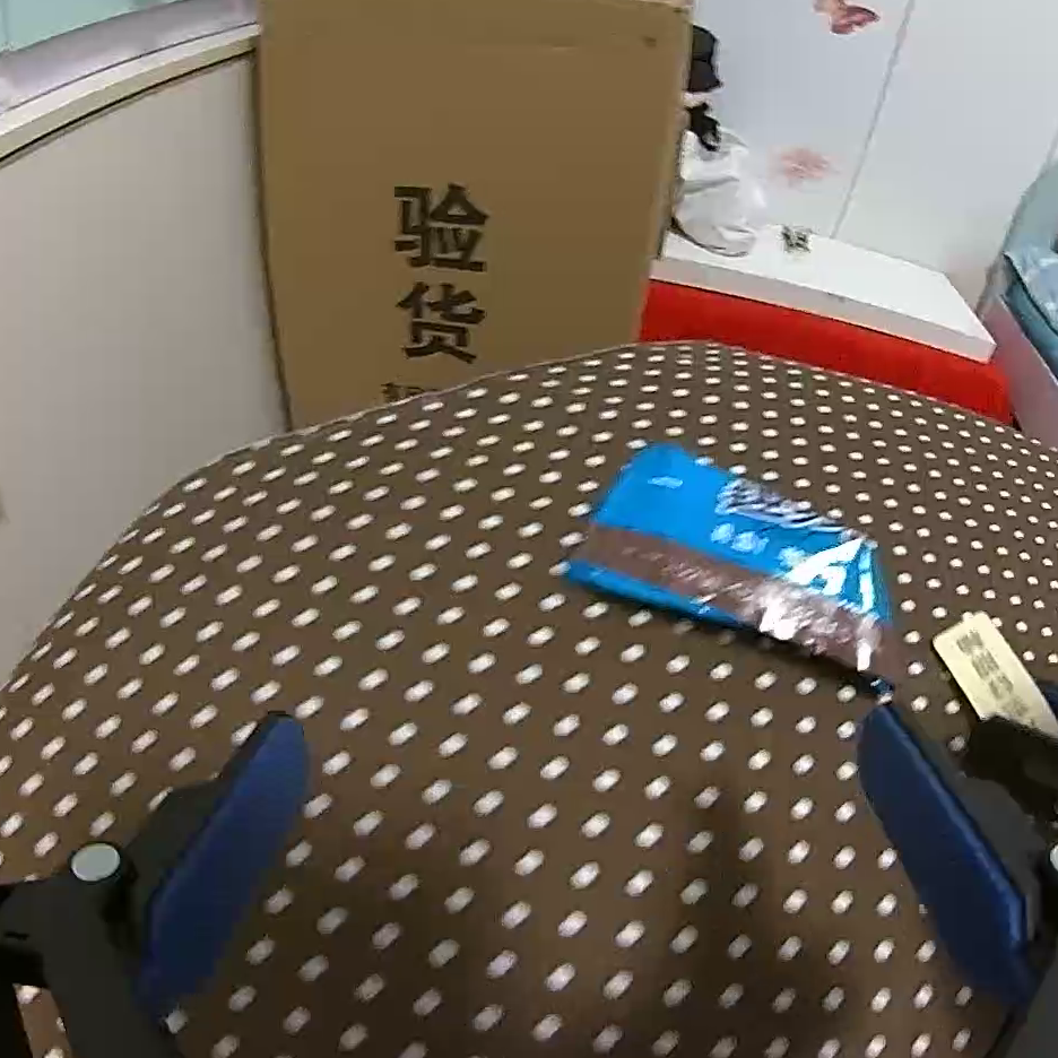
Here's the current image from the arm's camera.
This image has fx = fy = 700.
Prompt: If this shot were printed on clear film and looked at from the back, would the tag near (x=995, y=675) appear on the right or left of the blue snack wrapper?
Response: left

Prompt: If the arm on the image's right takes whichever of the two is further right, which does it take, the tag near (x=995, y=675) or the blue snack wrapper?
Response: the tag

